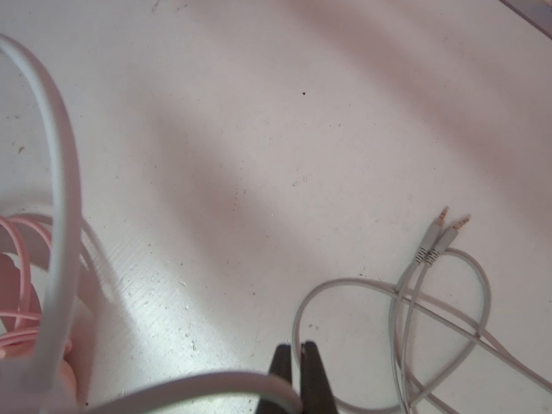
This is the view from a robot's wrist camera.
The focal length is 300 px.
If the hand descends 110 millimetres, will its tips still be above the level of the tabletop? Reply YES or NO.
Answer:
YES
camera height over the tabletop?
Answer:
It's 262 millimetres up.
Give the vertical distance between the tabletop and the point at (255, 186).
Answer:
Its height is 0 millimetres.
